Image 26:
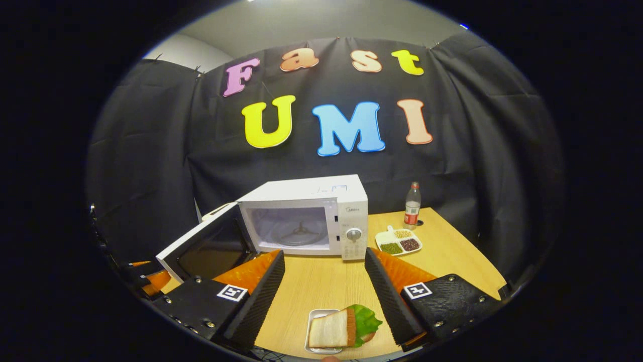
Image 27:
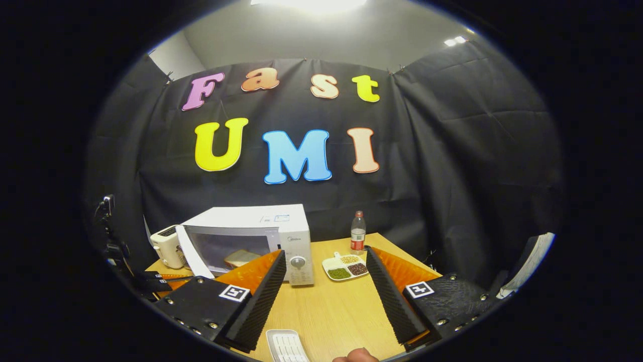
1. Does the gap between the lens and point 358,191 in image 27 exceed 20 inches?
Yes
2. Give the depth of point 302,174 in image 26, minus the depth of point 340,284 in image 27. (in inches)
15 inches
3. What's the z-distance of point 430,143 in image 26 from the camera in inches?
28 inches
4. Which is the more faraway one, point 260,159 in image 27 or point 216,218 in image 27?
Point 260,159 in image 27
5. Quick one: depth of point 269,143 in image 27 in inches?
30 inches
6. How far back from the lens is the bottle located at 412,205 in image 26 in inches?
22 inches
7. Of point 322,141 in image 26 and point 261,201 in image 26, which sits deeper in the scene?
Point 322,141 in image 26
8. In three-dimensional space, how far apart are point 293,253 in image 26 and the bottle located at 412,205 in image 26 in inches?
20 inches
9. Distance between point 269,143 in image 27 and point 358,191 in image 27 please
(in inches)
22 inches
